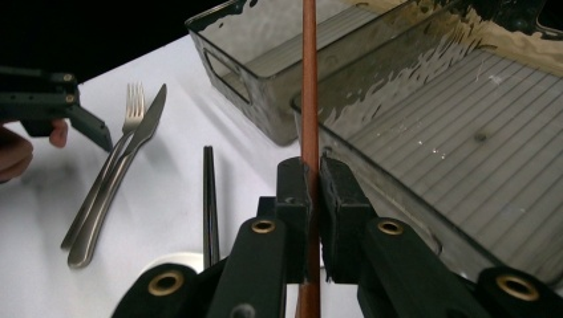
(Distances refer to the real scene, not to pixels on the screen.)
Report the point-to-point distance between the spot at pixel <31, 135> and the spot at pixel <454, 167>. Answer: The actual distance between the spot at pixel <31, 135> and the spot at pixel <454, 167> is close to 330 millimetres.
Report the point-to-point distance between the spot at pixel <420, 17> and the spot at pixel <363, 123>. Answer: The actual distance between the spot at pixel <420, 17> and the spot at pixel <363, 123> is close to 116 millimetres.
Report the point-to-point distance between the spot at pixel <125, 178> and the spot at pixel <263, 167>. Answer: The actual distance between the spot at pixel <125, 178> and the spot at pixel <263, 167> is close to 136 millimetres.
